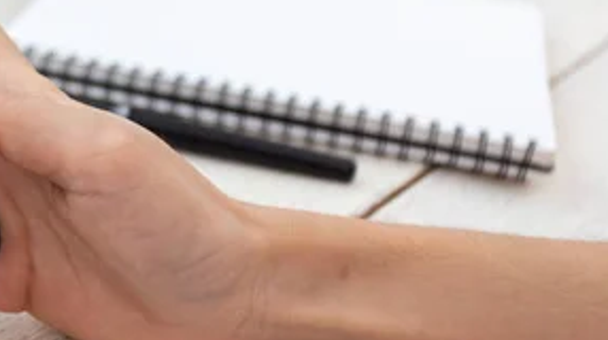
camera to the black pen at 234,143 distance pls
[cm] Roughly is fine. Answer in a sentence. Measured from the camera, the black pen at 234,143 is 71 cm away.
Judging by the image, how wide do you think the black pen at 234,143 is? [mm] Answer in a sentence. The width across the black pen at 234,143 works out to 10 mm.
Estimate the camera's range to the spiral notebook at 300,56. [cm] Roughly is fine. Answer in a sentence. The estimated depth of the spiral notebook at 300,56 from the camera is 76 cm.
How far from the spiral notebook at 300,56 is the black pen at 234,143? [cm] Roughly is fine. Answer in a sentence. The direct distance between the black pen at 234,143 and the spiral notebook at 300,56 works out to 6 cm.
